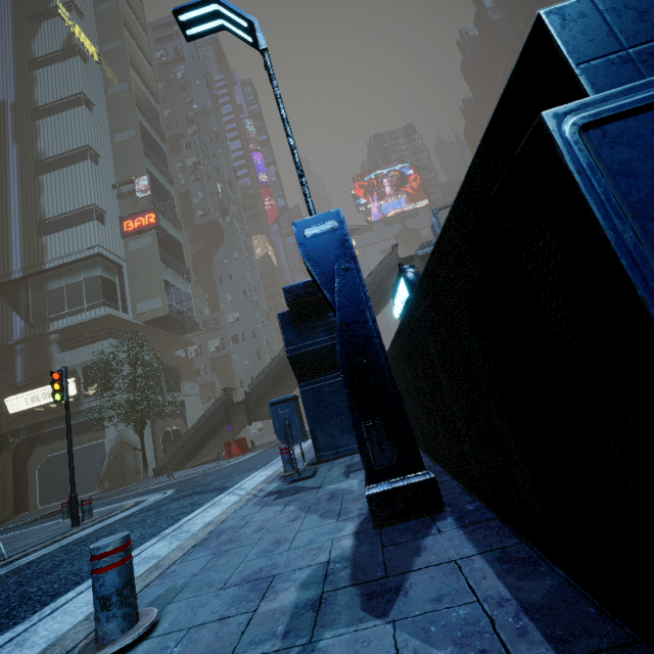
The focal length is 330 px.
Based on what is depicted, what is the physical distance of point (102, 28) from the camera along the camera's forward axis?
35.4 m

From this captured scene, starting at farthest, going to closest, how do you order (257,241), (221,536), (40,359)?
1. (257,241)
2. (40,359)
3. (221,536)

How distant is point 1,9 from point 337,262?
180ft

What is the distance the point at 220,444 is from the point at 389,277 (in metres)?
16.6

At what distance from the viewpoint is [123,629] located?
2037 mm

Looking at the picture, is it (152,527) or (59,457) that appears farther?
(59,457)

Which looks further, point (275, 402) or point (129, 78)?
point (129, 78)

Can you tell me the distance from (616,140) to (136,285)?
105ft

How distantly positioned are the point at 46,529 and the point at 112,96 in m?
40.1

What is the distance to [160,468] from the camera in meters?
20.5

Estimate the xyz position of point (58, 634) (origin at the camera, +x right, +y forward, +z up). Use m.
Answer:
(-2.07, 2.52, -2.37)

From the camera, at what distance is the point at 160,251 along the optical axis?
29.2 m

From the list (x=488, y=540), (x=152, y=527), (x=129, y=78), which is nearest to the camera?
(x=488, y=540)

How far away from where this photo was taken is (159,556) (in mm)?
3801

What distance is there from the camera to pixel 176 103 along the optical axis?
52625mm

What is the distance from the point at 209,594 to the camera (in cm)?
241

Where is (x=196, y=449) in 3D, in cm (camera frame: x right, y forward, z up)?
(-826, 2073, -774)

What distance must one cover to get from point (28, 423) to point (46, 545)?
74.2 feet

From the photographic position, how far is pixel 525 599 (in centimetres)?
148

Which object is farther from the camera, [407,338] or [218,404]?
[218,404]

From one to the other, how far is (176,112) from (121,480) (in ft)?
180

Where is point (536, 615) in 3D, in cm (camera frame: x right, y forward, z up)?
(88, 137, -121)

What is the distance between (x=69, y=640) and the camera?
7.40 ft
